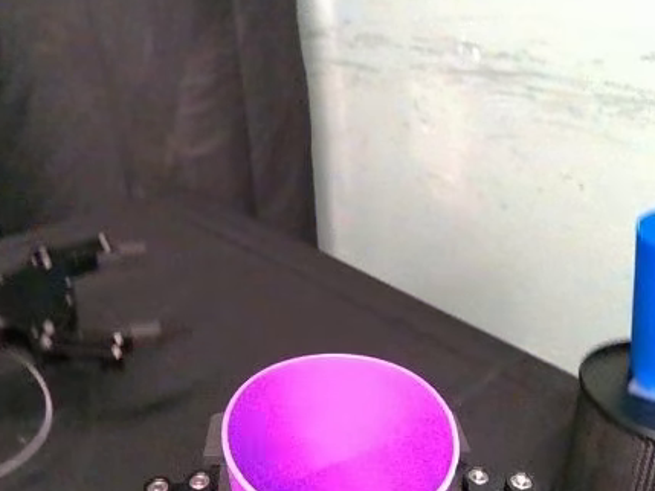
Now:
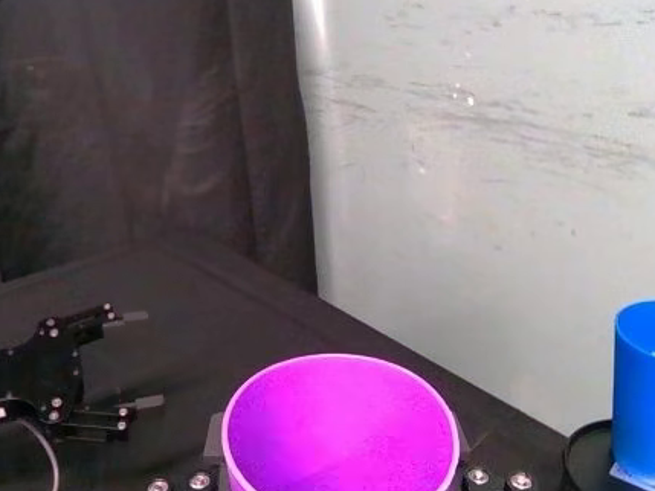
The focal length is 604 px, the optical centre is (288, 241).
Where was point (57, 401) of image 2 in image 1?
[49, 327]
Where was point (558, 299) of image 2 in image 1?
[565, 256]
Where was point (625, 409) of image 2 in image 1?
[646, 319]
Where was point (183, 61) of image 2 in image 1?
[183, 15]
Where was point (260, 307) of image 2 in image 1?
[261, 260]
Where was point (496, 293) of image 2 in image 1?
[502, 253]
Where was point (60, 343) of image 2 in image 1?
[53, 275]
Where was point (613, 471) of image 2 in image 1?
[631, 387]
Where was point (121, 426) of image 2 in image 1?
[116, 354]
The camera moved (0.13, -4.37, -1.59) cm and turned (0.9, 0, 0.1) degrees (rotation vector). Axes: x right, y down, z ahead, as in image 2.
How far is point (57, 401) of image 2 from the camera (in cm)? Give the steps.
Match in image 1: (49, 327)
Lens distortion: small
Without the rotation = (49, 327) rotated by (-0.9, 0, -0.1) degrees = (49, 337)
Parallax in y = 337 - 401 = -64 px
Pixels from centre = 337 - 241 = 96 px
Depth = (focal length × move down - pixels from centre × move ahead) / parallax = (604 × (-4.37) - 96 × (-1.59)) / (-64) = (-2639.48 - (-152.64)) / (-64) = -2486.84 / (-64) = 38.9 cm
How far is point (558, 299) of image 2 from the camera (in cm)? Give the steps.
Match in image 1: (565, 256)
Lens distortion: small
Without the rotation = (565, 256) rotated by (-0.9, 0, -0.1) degrees = (565, 265)
Parallax in y = 265 - 299 = -34 px
Pixels from centre = 265 - 241 = 24 px
Depth = (focal length × move down - pixels from centre × move ahead) / parallax = (604 × (-4.37) - 24 × (-1.59)) / (-34) = (-2639.48 - (-38.16)) / (-34) = -2601.32 / (-34) = 76.5 cm
